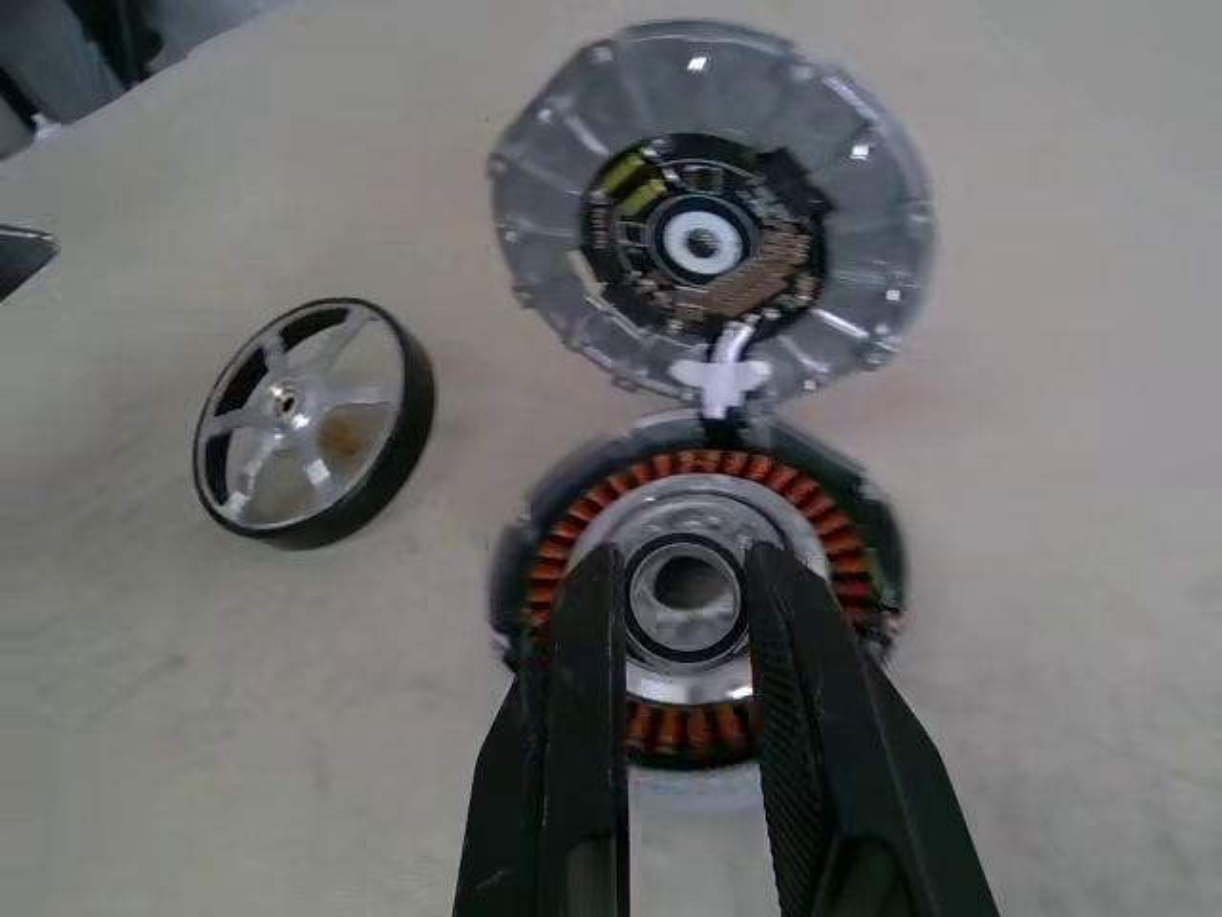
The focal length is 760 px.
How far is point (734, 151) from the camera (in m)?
0.141
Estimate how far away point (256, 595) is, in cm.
22.3
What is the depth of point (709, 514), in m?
0.176
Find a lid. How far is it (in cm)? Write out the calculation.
Location: (711, 201)
Edges: (495, 213), (930, 213)
Apparent span = 930 - 495 = 435 px
Physical span ~ 8.6 cm
Depth = focal length * physical span / apparent span = 760 * 8.6 / 435 = 15.0 cm
